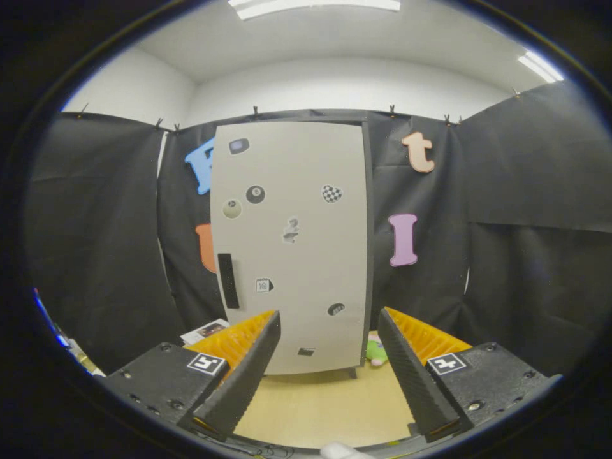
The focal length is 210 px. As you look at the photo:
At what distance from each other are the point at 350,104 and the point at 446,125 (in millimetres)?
634

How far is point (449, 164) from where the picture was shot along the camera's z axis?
0.960m

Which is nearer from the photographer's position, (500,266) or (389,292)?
(500,266)

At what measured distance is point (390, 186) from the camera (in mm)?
1075

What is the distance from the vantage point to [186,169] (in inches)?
44.49

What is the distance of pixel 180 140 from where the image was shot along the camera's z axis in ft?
3.636

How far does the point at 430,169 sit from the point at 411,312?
102.3cm

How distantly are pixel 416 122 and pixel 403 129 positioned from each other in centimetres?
11.7

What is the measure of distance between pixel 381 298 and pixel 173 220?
1.366 meters

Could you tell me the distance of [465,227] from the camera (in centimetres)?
92.7

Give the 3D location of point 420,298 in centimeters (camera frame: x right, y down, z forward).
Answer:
(70.3, 49.1, 108.9)

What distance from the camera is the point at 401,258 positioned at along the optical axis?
3.588ft

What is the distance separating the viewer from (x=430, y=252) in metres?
1.062

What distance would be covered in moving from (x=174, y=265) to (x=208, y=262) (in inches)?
10.07

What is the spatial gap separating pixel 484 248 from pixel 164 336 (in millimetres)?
1867

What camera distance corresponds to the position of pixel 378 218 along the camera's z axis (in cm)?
110.6

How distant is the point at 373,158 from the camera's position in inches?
42.69

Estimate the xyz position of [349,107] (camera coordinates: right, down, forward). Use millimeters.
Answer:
(253, -893, 1090)

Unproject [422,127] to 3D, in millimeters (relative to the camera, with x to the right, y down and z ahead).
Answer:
(704, -751, 1010)

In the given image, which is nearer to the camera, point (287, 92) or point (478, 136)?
point (478, 136)
